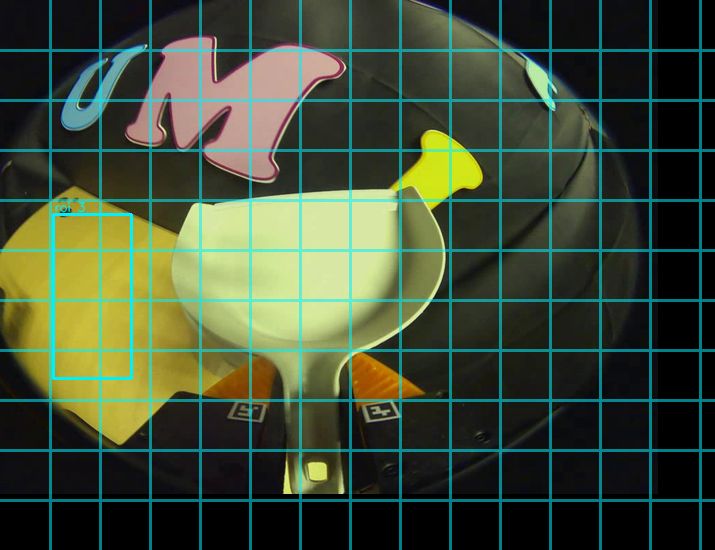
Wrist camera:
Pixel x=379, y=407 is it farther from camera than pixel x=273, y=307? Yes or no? No
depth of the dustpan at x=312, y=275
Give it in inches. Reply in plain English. Looks like 5.9 inches.
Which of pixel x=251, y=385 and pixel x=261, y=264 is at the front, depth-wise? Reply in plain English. Should be pixel x=251, y=385.
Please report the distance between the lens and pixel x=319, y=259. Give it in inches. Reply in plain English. That's 6.1 inches.
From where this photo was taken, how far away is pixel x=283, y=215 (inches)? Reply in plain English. It's 6.5 inches away.
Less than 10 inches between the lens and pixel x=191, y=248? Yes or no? Yes
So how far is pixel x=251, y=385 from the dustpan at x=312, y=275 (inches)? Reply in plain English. About 3.6 inches, straight-line.
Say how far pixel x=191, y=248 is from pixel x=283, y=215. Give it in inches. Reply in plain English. Looks like 3.0 inches.
